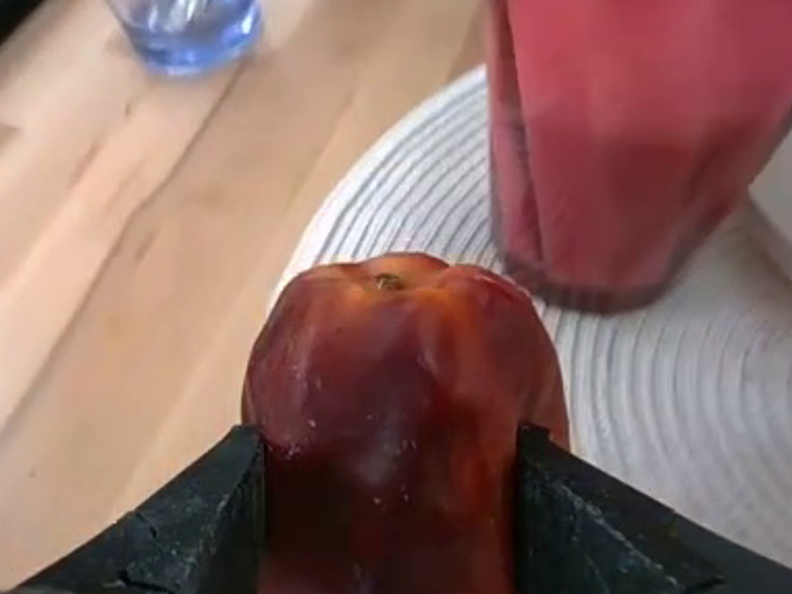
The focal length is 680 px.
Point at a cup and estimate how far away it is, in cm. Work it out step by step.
Location: (183, 3)
Opposite edges: (117, 16), (260, 16)
Apparent size = 260 - 117 = 143 px
Real size ≈ 6.1 cm
Depth = focal length × real size / apparent size = 680 × 6.1 / 143 = 29.0 cm
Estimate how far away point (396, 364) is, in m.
0.089
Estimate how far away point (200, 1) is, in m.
0.272
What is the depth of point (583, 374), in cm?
19.6
